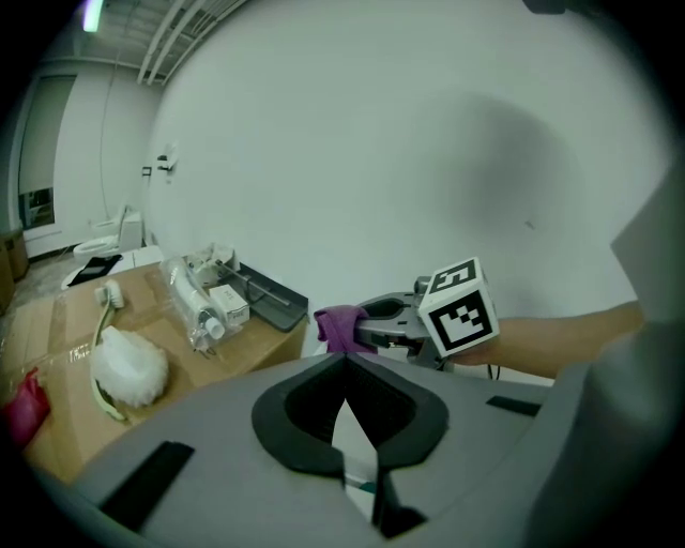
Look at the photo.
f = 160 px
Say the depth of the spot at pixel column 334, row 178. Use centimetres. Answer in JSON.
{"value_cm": 33.3}
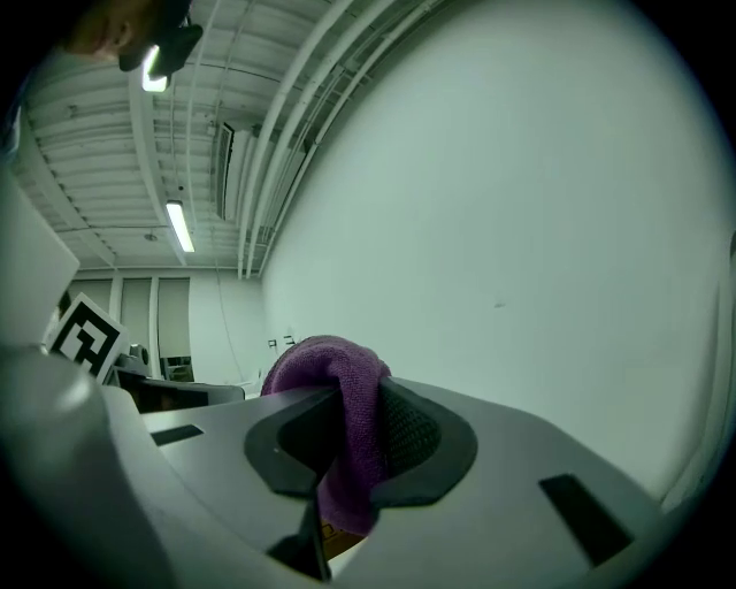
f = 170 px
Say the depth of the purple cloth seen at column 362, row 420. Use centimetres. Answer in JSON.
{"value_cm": 8.2}
